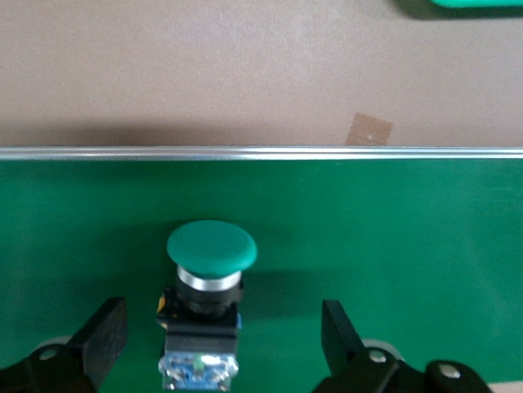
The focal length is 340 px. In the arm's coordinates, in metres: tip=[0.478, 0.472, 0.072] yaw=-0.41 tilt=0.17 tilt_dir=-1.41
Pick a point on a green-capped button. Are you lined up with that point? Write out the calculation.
Green-capped button: pixel (208, 299)
Going straight down, the gripper lands at: (227, 308)
Error right in the picture ≈ -0.008 m
Error up in the picture ≈ 0.018 m
Picture right, in the arm's axes = (cos(yaw), sin(yaw)) = (cos(-0.41), sin(-0.41)) = (0.917, -0.399)
Picture up, in the arm's axes = (-sin(yaw), cos(yaw)) = (0.399, 0.917)
Move = error right × picture right + error up × picture up = -0.008 × (0.917, -0.399) + 0.018 × (0.399, 0.917) = (0.000, 0.020) m
Goal = tip + move = (0.478, 0.472) + (0.000, 0.020) = (0.478, 0.492) m
Length of the move = √(0.000² + 0.020²) = 0.02000 m
Lined up (within 0.02 m)? 0.02000 ≥ 0.02, so no
